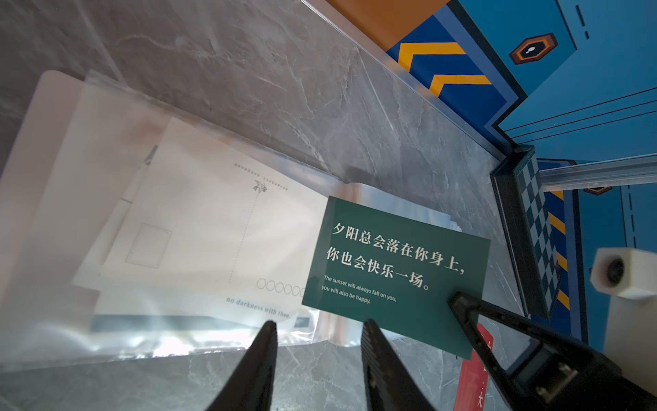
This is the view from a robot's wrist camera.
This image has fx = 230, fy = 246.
If the open album @ (53, 177) were pushed to the green card @ (395, 274), would it move closer to the viewer or farther from the viewer?
Answer:
farther
to avoid bumping into the green card @ (395, 274), should the gripper go left or right?
Answer:
left
The open album @ (53, 177) remains still. In the picture, must the green card @ (395, 274) travel down or up to get to it?
Answer:
up
If the open album @ (53, 177) stays put, which way does the green card @ (395, 274) go to reach it, right or left?
Answer:
left
